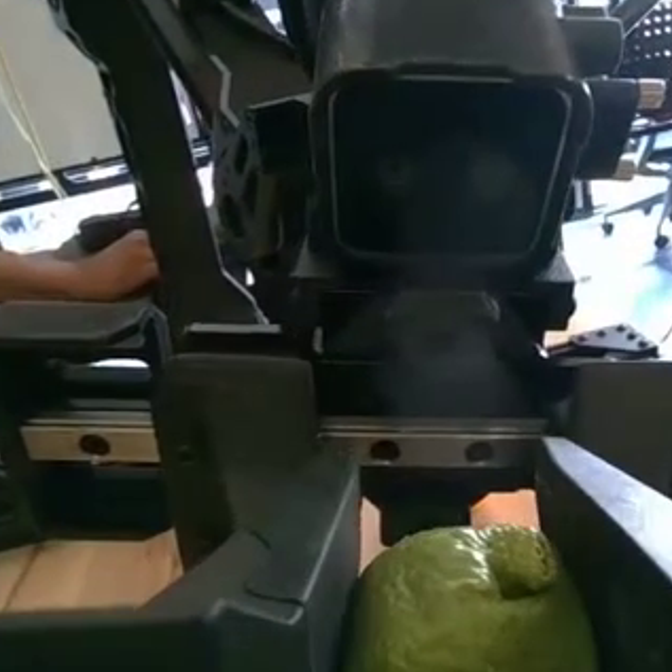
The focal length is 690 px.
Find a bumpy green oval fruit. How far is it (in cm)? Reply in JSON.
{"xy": [469, 662], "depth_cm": 7.3}
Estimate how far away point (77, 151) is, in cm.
278.3
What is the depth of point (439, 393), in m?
0.143
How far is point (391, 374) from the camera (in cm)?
14.3
